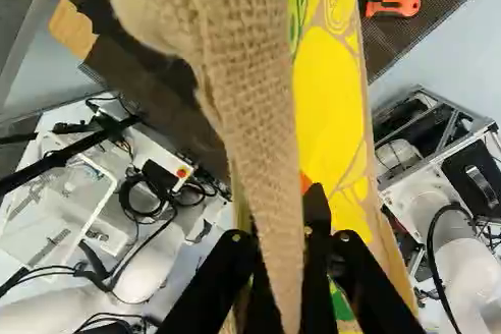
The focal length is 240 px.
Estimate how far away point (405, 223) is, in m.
0.737
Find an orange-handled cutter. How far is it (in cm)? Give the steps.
Pixel: (400, 6)
Edge pixels: (367, 5), (420, 5)
Size in the image = 420 - 367 = 53 px
Real size ≈ 9.9 cm
Distance = focal length · real size / size in the image = 240 · 9.9 / 53 = 44.8 cm
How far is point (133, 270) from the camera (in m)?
0.582
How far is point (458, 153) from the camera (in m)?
0.703
